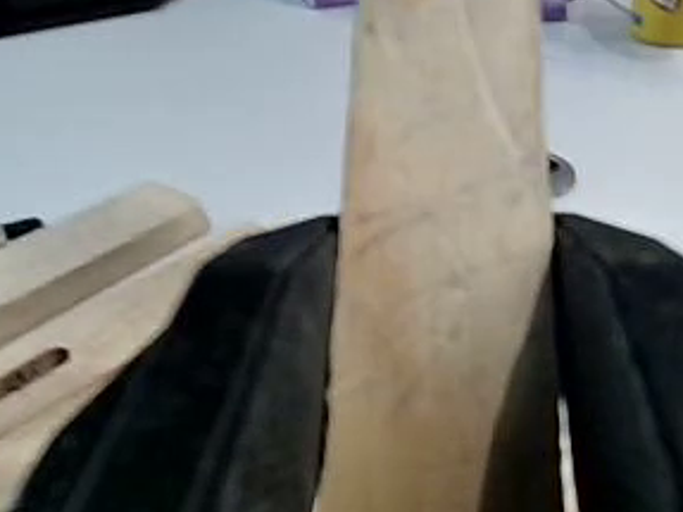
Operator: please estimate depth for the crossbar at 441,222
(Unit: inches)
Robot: Around 3.5 in.
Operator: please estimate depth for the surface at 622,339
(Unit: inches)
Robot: Around 2.5 in.
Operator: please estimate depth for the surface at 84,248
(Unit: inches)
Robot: Around 12.7 in.
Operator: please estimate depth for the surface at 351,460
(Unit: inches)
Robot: Around 3.2 in.
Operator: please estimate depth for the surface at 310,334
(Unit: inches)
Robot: Around 3.1 in.
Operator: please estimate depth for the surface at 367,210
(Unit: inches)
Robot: Around 3.6 in.
